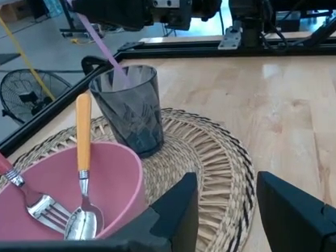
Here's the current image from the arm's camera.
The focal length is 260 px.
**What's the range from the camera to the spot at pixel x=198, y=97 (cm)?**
52.0 cm from the camera.

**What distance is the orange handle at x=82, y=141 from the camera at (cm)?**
Depth: 31.2 cm.

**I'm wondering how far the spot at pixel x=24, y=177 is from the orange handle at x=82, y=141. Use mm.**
I'd say 71 mm.

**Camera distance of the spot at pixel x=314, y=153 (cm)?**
Depth: 33.7 cm.

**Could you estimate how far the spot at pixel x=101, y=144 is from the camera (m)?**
Roughly 0.312 m from the viewpoint.

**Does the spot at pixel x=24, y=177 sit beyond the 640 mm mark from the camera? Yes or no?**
no

